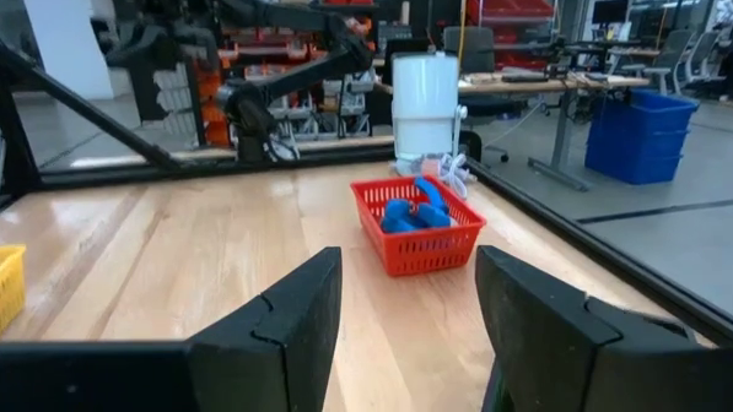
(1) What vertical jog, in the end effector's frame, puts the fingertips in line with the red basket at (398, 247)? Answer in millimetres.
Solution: down by 132
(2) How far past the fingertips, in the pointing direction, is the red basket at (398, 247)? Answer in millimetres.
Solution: 254
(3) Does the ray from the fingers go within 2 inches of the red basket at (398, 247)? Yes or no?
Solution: No.
